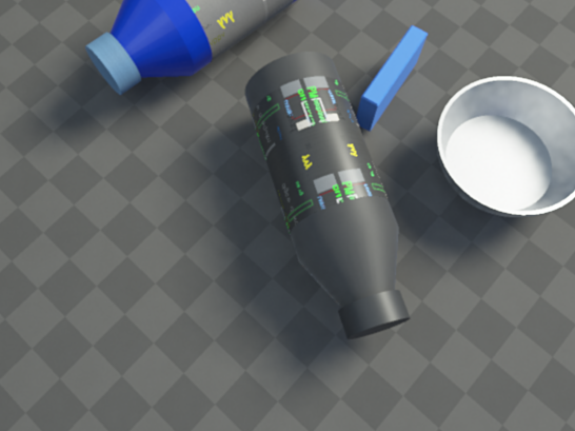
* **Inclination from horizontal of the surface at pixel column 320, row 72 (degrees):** 28°
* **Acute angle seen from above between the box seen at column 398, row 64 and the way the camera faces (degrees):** 30°
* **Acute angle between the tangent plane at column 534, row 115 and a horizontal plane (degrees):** 63°
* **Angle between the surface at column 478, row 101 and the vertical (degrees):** 24°
